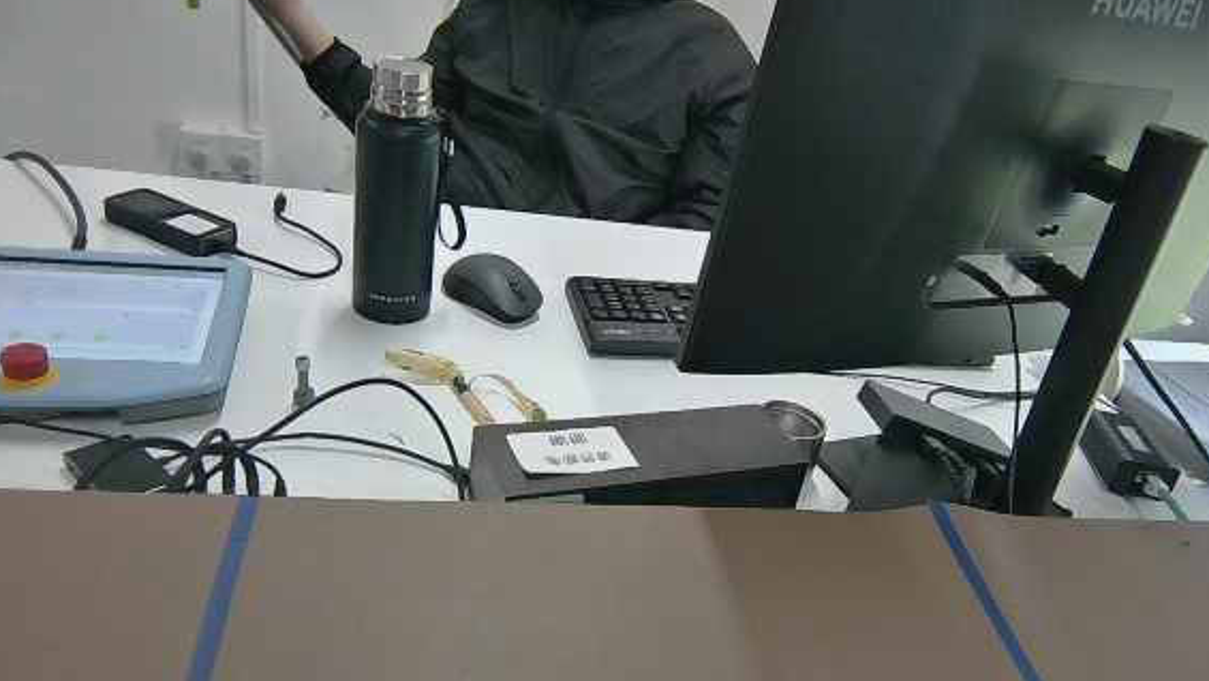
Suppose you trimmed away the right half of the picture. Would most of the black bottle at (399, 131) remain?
yes
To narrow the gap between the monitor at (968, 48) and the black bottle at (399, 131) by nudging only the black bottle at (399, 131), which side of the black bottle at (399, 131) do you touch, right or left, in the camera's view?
left
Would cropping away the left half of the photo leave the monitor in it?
yes
